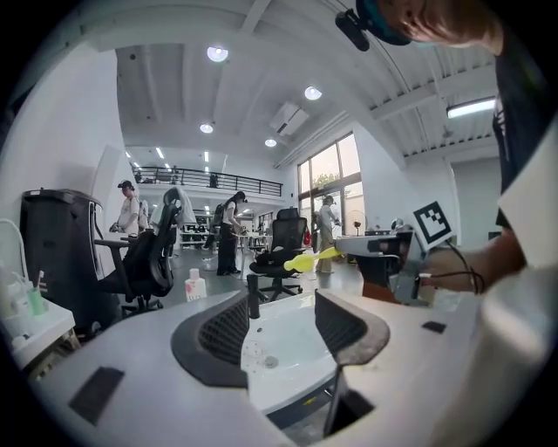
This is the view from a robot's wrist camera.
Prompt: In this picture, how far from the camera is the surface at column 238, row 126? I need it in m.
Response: 4.58 m

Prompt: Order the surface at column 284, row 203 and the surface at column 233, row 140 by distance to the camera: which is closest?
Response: The surface at column 233, row 140

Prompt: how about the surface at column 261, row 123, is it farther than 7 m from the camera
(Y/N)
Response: N

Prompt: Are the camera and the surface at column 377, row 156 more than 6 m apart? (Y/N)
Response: N

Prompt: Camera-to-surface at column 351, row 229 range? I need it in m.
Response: 3.78 m

